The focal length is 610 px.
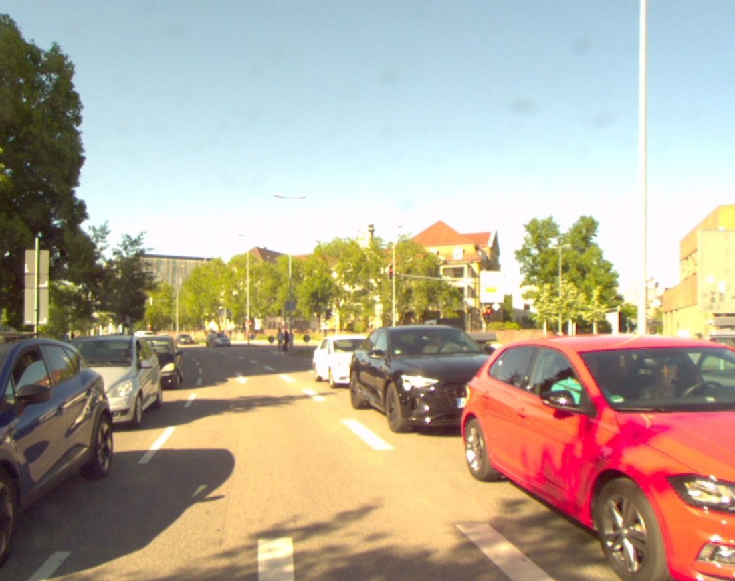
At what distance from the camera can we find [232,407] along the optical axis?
13.4m

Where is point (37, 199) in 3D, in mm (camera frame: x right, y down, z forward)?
(-16890, -4591, 28989)

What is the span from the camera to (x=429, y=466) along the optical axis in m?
7.43

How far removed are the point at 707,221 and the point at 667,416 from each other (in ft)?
120

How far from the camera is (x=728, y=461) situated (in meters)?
3.63

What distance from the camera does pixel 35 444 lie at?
440 centimetres

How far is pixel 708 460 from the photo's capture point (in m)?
3.68

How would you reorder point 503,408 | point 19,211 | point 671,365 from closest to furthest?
point 671,365 → point 503,408 → point 19,211

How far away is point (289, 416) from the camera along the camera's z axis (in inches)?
472

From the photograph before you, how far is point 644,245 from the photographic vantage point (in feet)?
50.0

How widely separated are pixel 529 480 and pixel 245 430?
6.34 metres

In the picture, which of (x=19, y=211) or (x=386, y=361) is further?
(x=19, y=211)

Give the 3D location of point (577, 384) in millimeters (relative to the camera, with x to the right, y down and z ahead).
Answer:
(1588, 762, 5085)

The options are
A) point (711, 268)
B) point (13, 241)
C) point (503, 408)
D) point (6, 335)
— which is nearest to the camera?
point (503, 408)

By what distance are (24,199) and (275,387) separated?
17651 mm

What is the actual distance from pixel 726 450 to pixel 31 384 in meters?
5.98

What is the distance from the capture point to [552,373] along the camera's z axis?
503cm

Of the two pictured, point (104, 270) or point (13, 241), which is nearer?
point (104, 270)

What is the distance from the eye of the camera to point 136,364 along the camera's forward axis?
12092 millimetres

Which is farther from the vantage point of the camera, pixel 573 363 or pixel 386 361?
pixel 386 361

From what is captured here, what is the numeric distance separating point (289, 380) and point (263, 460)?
1268cm

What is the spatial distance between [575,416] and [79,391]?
15.1 ft

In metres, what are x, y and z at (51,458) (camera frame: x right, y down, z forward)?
(-2.74, 1.44, 4.77)
